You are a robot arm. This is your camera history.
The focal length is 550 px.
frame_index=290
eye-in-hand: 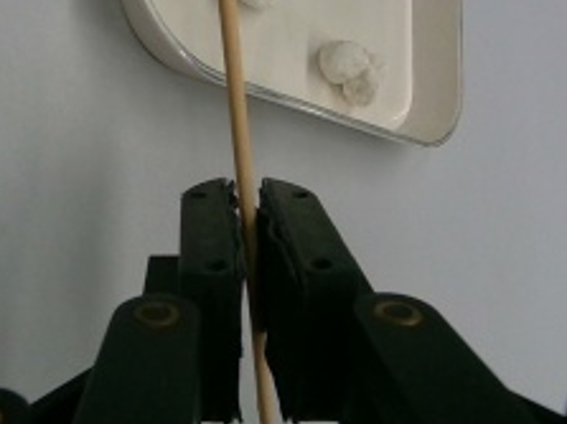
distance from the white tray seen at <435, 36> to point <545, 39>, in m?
Approximately 0.153 m
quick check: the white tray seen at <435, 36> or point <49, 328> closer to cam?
Point <49, 328>
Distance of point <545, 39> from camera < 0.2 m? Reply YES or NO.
NO
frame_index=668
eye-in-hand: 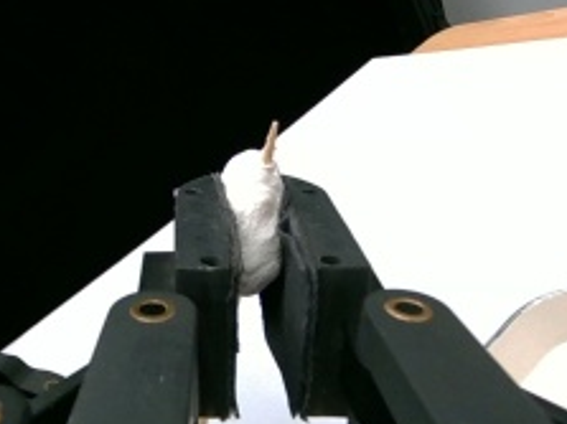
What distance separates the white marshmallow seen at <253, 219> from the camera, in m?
Approximately 0.099 m
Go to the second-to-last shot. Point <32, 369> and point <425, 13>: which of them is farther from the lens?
Point <425, 13>
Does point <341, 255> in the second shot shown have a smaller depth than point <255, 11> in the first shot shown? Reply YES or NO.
YES
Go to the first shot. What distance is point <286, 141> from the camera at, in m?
Approximately 0.178 m
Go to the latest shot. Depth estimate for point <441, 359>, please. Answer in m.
Approximately 0.064 m
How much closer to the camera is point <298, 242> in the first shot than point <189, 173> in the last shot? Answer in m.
1.137 m
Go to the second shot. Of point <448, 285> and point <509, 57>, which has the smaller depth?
Point <448, 285>
